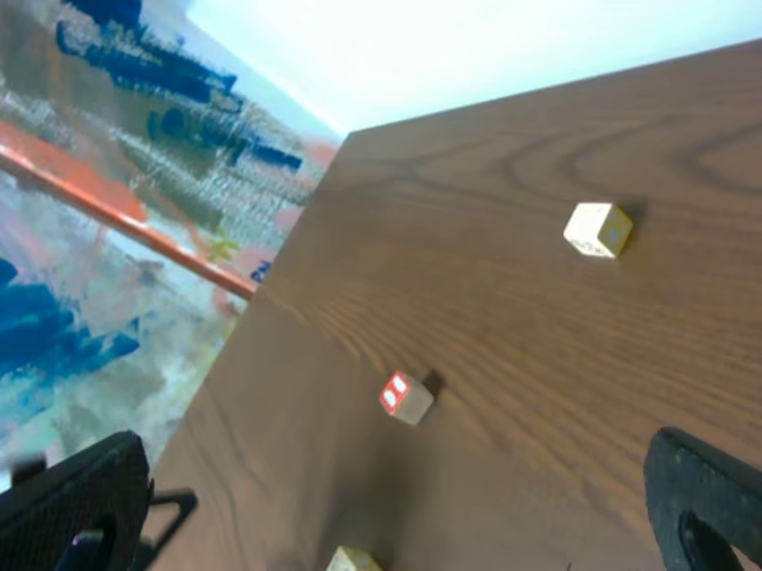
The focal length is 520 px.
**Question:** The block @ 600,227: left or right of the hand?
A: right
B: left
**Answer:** A

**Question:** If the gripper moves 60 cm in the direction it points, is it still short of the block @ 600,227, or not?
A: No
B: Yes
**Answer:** A

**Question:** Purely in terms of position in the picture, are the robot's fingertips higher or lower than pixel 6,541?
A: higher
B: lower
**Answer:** A

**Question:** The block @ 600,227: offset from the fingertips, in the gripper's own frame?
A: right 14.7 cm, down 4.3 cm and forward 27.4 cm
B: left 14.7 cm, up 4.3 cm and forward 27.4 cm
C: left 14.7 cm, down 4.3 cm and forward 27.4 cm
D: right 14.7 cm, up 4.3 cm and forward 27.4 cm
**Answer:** A

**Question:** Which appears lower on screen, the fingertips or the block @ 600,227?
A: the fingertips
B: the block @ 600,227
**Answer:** A

